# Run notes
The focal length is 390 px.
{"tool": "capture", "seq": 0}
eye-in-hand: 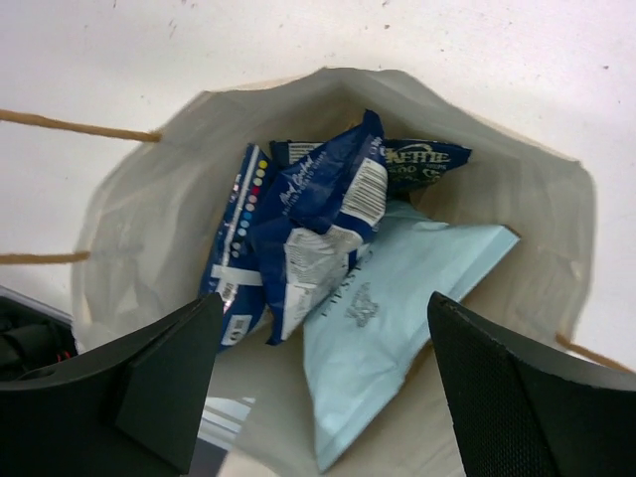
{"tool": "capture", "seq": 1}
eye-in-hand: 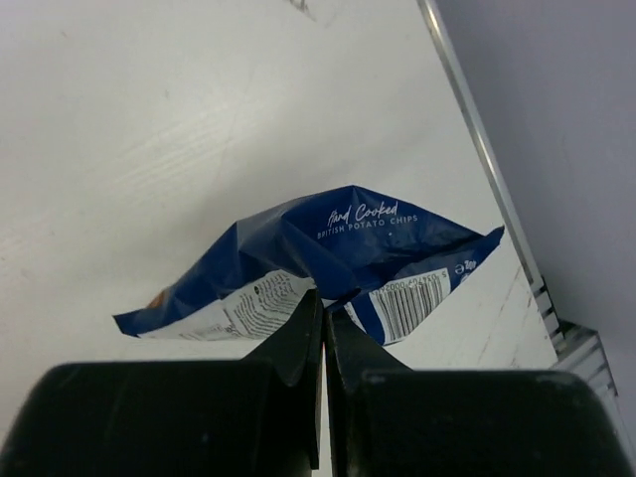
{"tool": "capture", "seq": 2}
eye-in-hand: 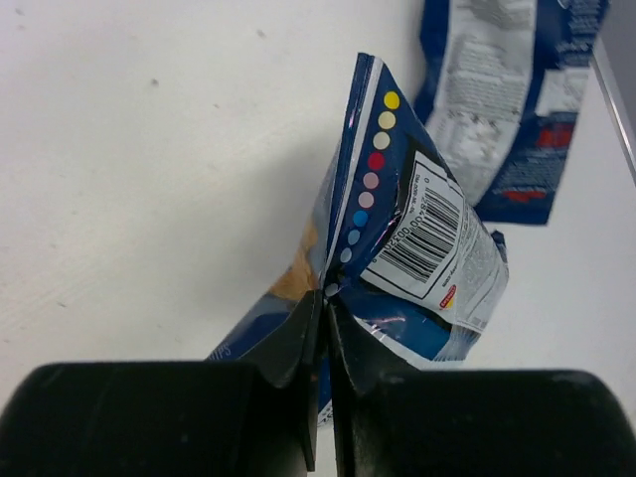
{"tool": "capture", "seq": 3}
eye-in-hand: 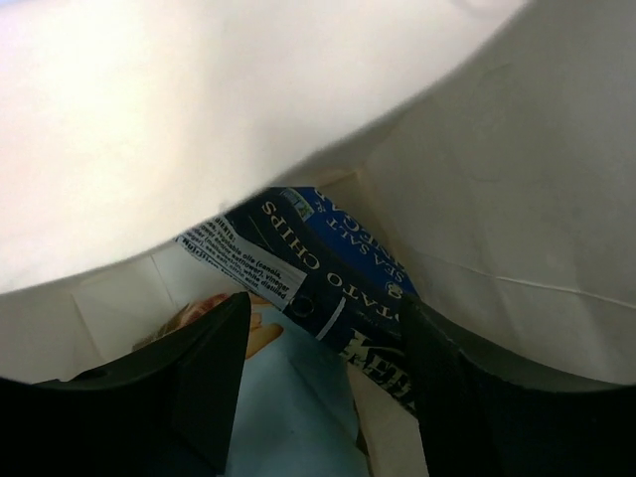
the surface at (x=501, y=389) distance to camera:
0.060 m
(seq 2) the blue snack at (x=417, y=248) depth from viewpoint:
0.162 m
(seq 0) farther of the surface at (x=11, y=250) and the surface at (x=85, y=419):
The surface at (x=11, y=250)
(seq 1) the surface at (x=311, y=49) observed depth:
0.308 m
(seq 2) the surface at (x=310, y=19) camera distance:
0.257 m
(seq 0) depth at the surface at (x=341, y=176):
0.233 m
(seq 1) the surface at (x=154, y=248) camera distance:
0.295 m
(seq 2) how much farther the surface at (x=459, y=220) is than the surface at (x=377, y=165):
0.033 m
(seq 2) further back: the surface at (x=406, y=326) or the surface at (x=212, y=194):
The surface at (x=212, y=194)
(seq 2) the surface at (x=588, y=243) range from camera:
0.318 m
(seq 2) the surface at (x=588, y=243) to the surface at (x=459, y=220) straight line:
0.214 m
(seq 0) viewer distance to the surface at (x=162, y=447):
0.094 m
